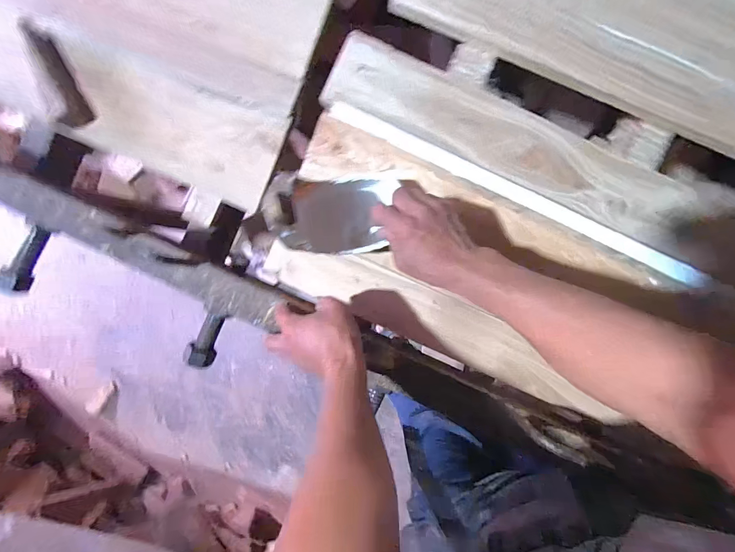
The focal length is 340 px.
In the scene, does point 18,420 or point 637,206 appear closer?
point 637,206

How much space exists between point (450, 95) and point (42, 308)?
5.786 ft

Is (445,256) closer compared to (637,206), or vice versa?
(445,256)

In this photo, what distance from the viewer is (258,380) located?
135.2 centimetres

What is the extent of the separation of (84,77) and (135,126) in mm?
109

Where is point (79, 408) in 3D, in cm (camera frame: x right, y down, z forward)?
(-123.3, 56.6, 146.6)

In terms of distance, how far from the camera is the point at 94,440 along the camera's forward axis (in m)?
1.411

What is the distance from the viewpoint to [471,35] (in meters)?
0.530

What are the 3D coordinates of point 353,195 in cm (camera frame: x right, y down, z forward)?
(-2.0, -11.3, 48.6)

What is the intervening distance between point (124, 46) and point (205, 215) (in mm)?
301

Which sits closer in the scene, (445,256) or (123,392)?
(445,256)

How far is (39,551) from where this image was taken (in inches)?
33.19

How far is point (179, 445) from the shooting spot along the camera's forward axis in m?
1.370

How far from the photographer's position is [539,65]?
0.526 meters

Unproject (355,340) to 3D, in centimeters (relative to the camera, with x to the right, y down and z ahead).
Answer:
(-1.3, 7.2, 38.5)

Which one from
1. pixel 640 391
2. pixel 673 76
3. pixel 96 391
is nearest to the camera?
pixel 640 391

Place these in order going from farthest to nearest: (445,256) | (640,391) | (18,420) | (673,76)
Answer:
(18,420) > (673,76) > (445,256) > (640,391)

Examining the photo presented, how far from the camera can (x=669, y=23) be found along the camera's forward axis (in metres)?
0.501

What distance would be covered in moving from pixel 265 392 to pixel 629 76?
4.502 ft

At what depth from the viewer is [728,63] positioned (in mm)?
496

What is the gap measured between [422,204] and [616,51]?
0.428 m

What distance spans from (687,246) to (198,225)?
2.559 ft

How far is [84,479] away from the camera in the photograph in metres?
1.569
